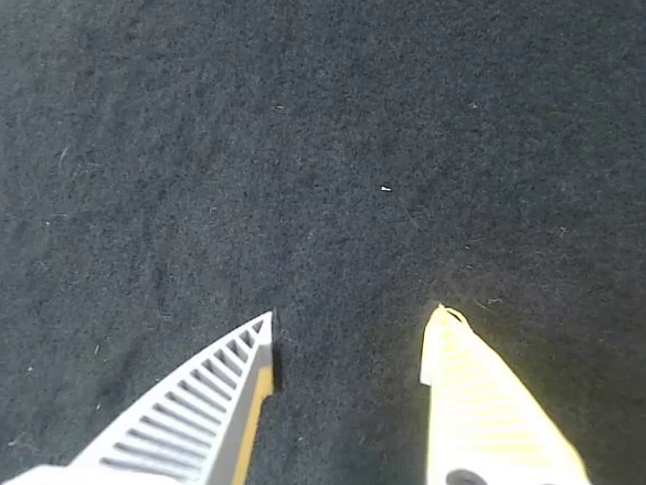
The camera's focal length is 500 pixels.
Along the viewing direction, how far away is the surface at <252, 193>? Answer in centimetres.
17.9 cm
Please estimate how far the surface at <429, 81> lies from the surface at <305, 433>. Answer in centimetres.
12.9 cm
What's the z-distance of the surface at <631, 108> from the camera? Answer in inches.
6.8 in
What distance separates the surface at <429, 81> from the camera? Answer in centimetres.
18.6 cm
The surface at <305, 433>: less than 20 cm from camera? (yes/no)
Yes
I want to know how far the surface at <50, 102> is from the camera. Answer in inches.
8.1 in
